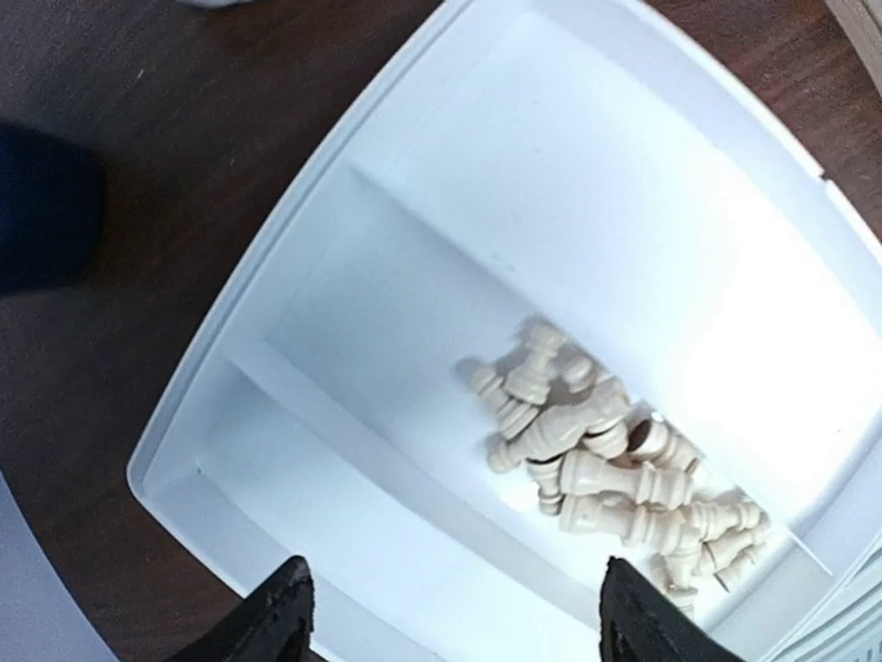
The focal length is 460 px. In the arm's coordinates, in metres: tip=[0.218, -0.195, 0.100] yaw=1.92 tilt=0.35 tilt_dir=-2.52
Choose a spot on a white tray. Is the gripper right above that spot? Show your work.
White tray: at (553, 159)
Spot straight below the gripper: (479, 459)
Error right in the picture ≈ 0.028 m
Error up in the picture ≈ 0.117 m
Picture right, in the arm's axes = (cos(yaw), sin(yaw)) = (cos(1.92), sin(1.92)) = (-0.342, 0.940)
Picture up, in the arm's axes = (-sin(yaw), cos(yaw)) = (-0.940, -0.342)
Move = error right · picture right + error up · picture up = 0.028 · (-0.342, 0.940) + 0.117 · (-0.940, -0.342) = (-0.120, -0.014) m
Target = tip + move = (0.218, -0.195) + (-0.120, -0.014) = (0.098, -0.209) m
Distance to move = √((-0.120)² + (-0.014)²) = 0.121 m
Lined up (within 0.02 m)? 0.121 ≥ 0.02, so no
